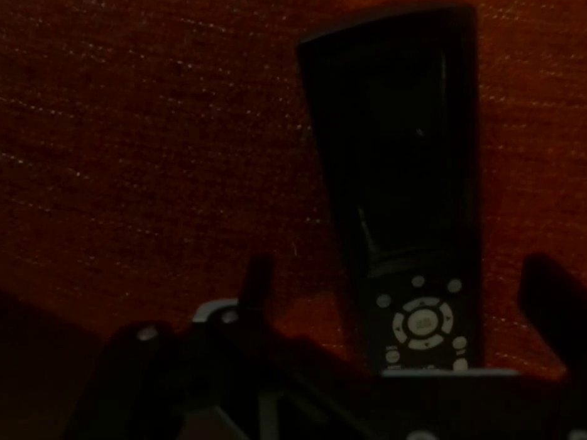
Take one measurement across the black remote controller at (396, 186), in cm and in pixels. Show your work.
Physical size ~ 5.5 cm
Opposite edges: (327, 188), (478, 185)
Size in pixels = sqrt((478 - 327)**2 + (188 - 185)**2) = 151 px
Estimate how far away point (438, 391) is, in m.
0.091
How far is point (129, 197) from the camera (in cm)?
21.2
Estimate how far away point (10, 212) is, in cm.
22.5
